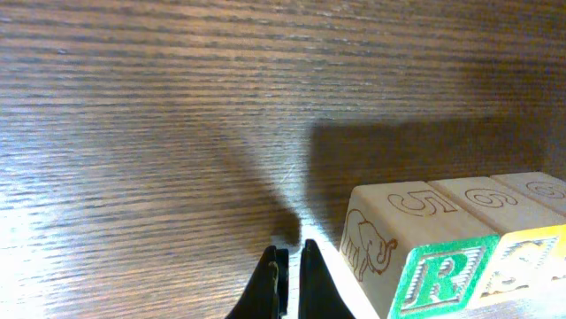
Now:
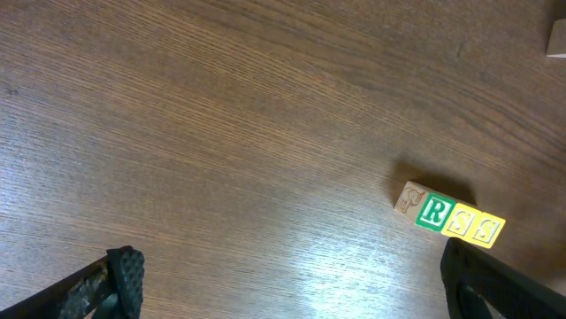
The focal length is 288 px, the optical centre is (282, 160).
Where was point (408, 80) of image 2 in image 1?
out of view
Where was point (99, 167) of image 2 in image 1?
out of view
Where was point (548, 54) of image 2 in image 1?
out of view
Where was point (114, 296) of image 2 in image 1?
on the gripper
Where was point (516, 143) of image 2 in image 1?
out of view
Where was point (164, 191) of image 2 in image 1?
out of view
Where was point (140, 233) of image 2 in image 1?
out of view
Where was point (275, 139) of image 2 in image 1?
out of view
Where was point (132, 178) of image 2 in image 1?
out of view
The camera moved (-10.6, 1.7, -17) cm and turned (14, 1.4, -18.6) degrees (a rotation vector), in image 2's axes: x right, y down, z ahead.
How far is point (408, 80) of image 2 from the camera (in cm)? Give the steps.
In image 1: out of view, so can't triangulate
Estimated depth: about 24.0 cm
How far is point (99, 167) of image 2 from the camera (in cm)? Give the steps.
In image 1: out of view, so can't triangulate
Estimated depth: about 20.7 cm
